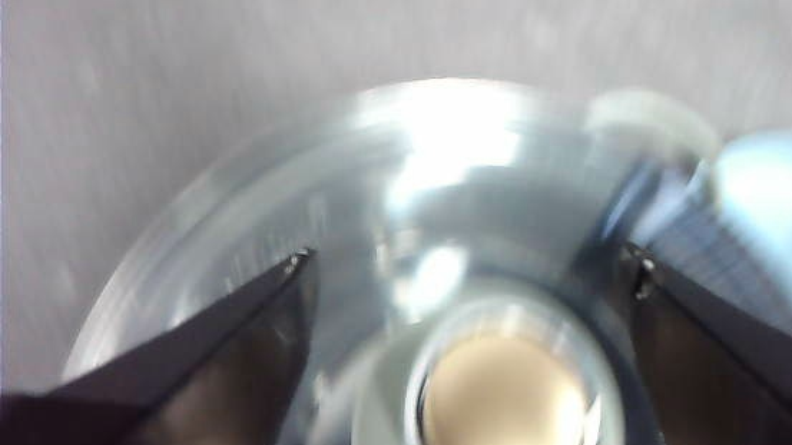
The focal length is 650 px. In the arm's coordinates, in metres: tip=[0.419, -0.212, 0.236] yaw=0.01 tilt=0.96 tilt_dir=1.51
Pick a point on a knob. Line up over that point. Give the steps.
Knob: at (506, 401)
Spot straight below the gripper: (455, 327)
Gap right in the picture ≈ 0.013 m
Gap up in the picture ≈ -0.017 m
Picture right, in the arm's axes = (cos(yaw), sin(yaw)) = (cos(0.01), sin(0.01)) = (1.000, 0.010)
Picture up, in the arm's axes = (-sin(yaw), cos(yaw)) = (-0.010, 1.000)
Move = gap right · picture right + gap up · picture up = 0.013 · (1.000, 0.010) + (-0.017) · (-0.010, 1.000) = (0.013, -0.017) m
New position = tip + move = (0.419, -0.212) + (0.013, -0.017) = (0.432, -0.229) m
Length of the move = √(0.013² + (-0.017)²) = 0.021 m
Lined up already (within 0.02 m)? 0.021 ≥ 0.02, so no
